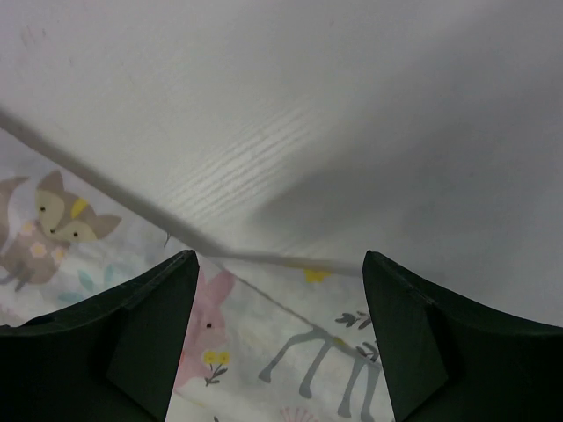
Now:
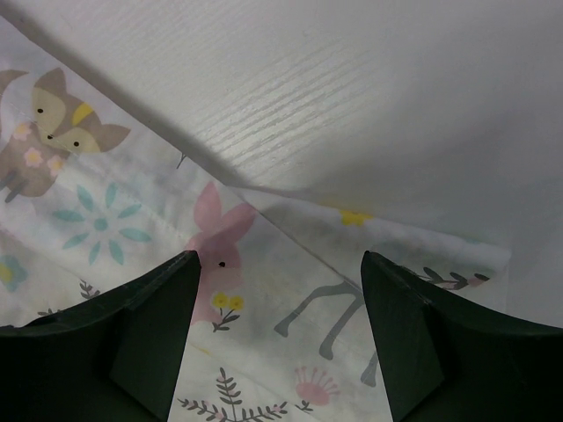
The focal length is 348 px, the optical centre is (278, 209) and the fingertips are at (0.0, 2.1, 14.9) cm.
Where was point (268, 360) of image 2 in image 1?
[256, 405]
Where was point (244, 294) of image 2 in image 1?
[230, 349]
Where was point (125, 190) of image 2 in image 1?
[120, 270]
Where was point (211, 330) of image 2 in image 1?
[204, 384]
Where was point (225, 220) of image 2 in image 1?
[209, 286]
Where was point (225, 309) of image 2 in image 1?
[214, 364]
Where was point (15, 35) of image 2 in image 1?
[18, 146]
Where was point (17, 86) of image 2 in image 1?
[21, 190]
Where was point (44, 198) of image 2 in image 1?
[49, 284]
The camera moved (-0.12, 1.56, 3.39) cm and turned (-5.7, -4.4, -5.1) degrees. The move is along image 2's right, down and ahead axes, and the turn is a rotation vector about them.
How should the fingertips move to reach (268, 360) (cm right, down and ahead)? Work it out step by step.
Same point in image 1: (256, 405)
Lens distortion: small
With the camera's turn undone = (256, 405) rotated by (5.7, 4.4, 5.1) degrees = (268, 360)
Parallax in x = 268 − 268 = 0 px, too small to triangulate
Depth ≈ 17.8 cm
Right of the camera = (x − centre x) × depth ÷ focal length = (268 − 278) × 17.8 ÷ 348 = -0.5 cm
Down from the camera = (y − centre y) × depth ÷ focal length = (360 − 209) × 17.8 ÷ 348 = 7.7 cm
Offset = (right, down, depth) − fingertips = (-0.5, 7.7, 17.8) − (0.0, 2.1, 14.9) = (-0.5, 5.6, 2.9) cm
Would closing now pinch that exact spot? no
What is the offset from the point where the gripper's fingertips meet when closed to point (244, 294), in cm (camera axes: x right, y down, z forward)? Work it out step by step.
Same point in image 1: (230, 349)
Lens distortion: small
With the camera's turn undone = (230, 349) rotated by (5.7, 4.4, 5.1) degrees = (248, 306)
Parallax in y = 306 − 294 = 12 px
Pixels from centre = 306 − 209 = 97 px
Depth = (focal length × move down − pixels from centre × move ahead) ÷ parallax = (348 × 1.56 − 97 × 3.39) ÷ 12 = (542.88 − 328.83) ÷ 12 = 214.05 ÷ 12 = 17.8 cm
Right of the camera = (x − centre x) × depth ÷ focal length = (244 − 278) × 17.8 ÷ 348 = -1.7 cm
Down from the camera = (y − centre y) × depth ÷ focal length = (294 − 209) × 17.8 ÷ 348 = 4.3 cm
Offset = (right, down, depth) − fingertips = (-1.7, 4.3, 17.8) − (0.0, 2.1, 14.9) = (-1.7, 2.2, 2.9) cm
Would closing now pinch that exact spot? no
